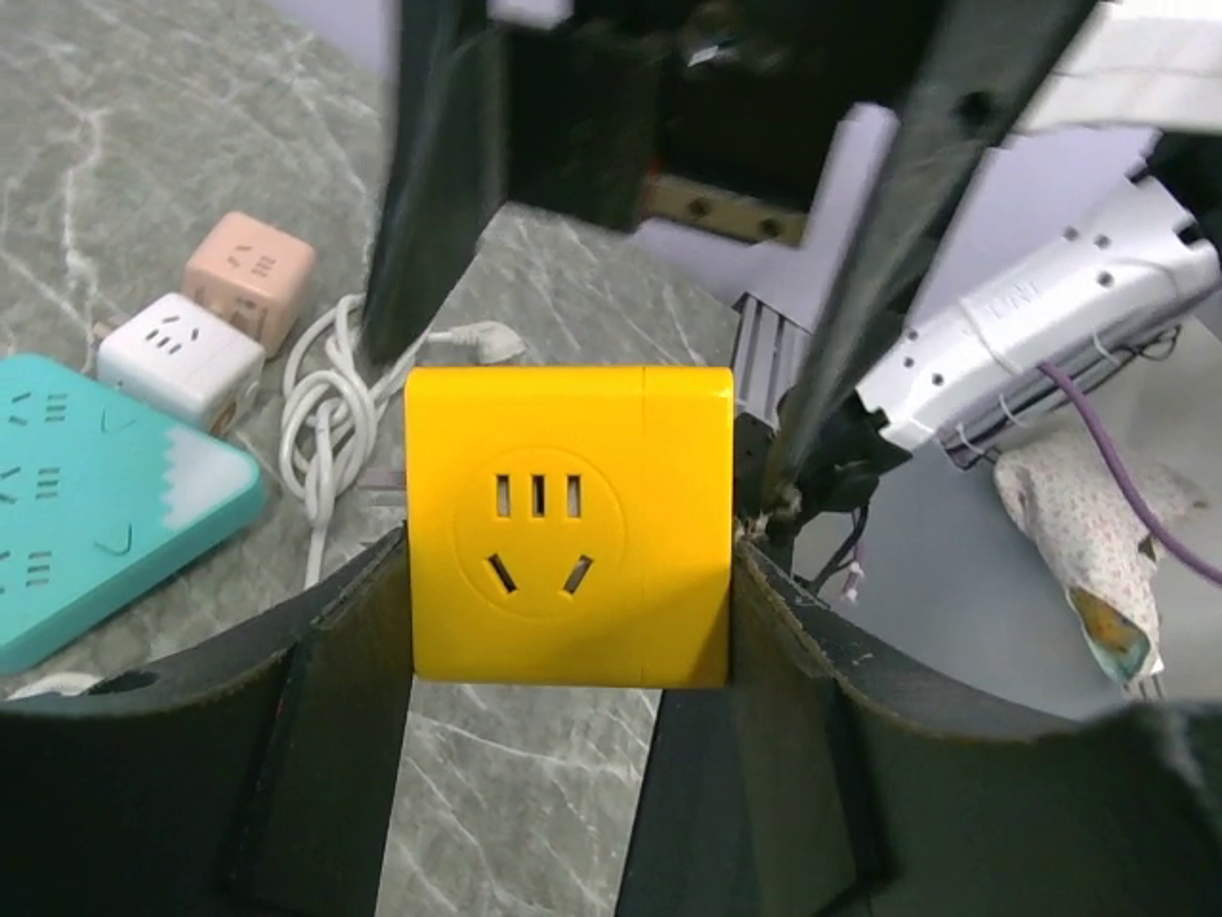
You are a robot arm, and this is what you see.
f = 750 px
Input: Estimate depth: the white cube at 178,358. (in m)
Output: Roughly 0.372 m.
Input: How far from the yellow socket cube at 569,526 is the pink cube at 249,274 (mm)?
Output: About 370 mm.
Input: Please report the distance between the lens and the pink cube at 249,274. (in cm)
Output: Maybe 42.1 cm.
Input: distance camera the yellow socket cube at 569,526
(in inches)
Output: Its depth is about 5.2 in.
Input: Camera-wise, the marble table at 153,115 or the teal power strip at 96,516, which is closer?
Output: Pretty sure it's the teal power strip.
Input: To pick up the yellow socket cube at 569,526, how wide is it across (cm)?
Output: It's about 5.7 cm across.
